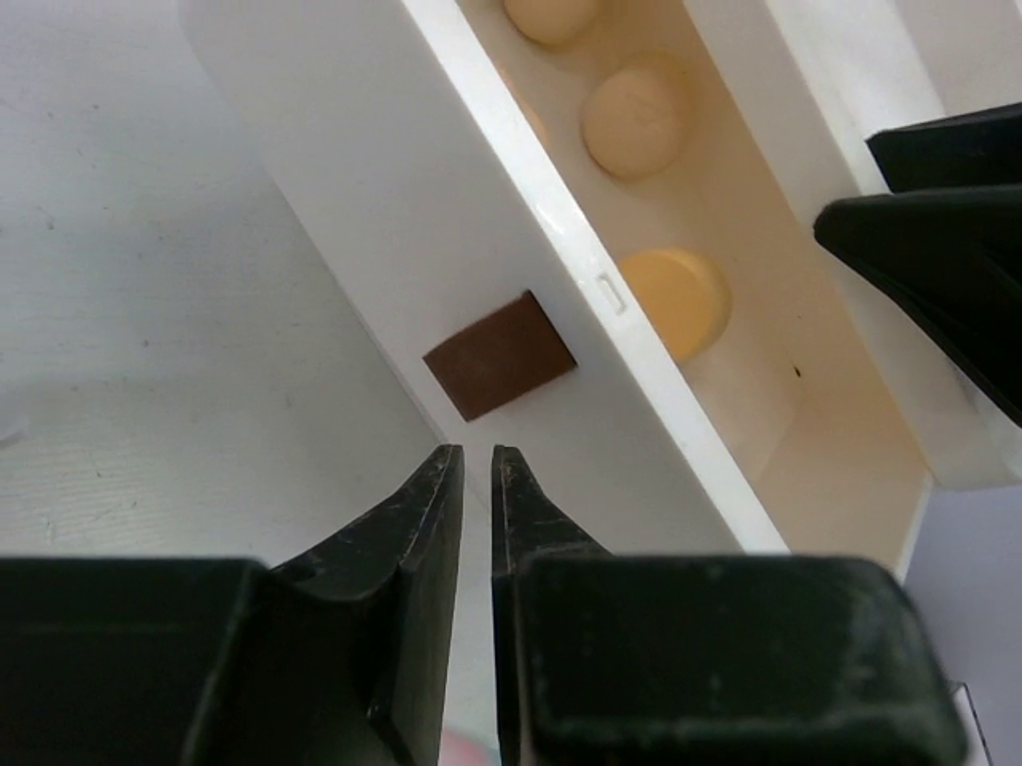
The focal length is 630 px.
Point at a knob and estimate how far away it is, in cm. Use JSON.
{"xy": [502, 355], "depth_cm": 14.4}
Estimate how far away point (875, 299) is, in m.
0.19
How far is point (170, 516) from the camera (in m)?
0.27
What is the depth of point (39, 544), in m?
0.24
